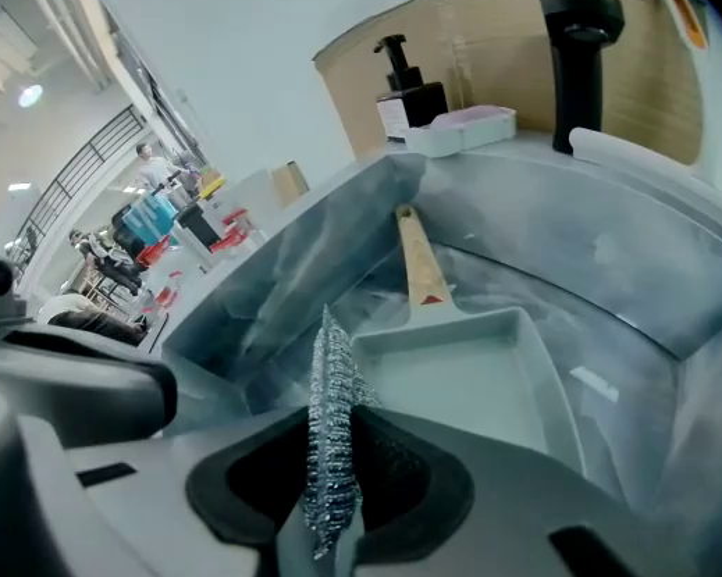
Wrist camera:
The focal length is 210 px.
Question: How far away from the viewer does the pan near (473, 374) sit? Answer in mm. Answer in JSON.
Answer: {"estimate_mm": 170}

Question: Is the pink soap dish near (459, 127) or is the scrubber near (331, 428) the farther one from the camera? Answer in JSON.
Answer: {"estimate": "pink soap dish"}

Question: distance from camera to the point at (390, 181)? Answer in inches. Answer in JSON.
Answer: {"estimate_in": 10.5}

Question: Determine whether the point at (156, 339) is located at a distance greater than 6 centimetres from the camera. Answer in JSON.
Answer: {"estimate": true}

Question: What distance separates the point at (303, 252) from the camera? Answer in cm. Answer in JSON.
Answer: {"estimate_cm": 22.3}

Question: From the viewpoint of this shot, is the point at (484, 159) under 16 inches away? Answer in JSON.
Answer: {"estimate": true}

